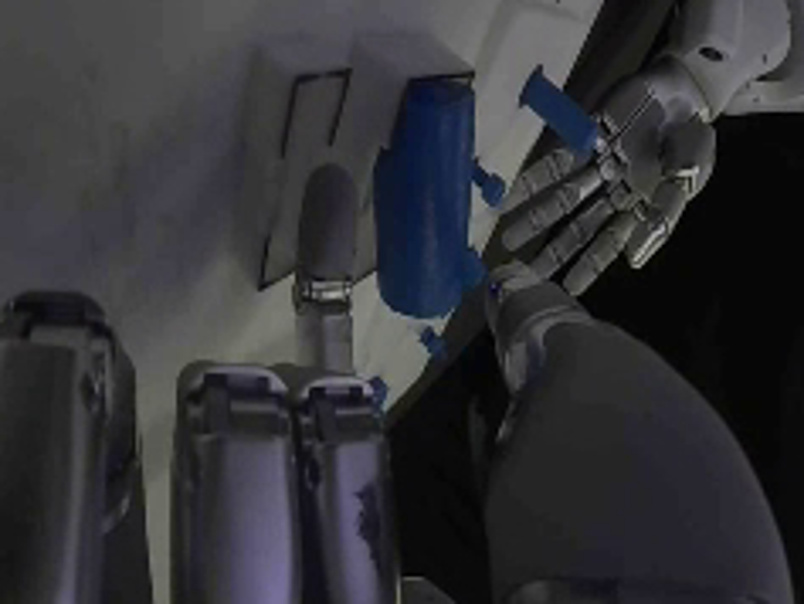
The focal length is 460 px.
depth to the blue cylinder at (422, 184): 13 cm.
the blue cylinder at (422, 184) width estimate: 3 cm.
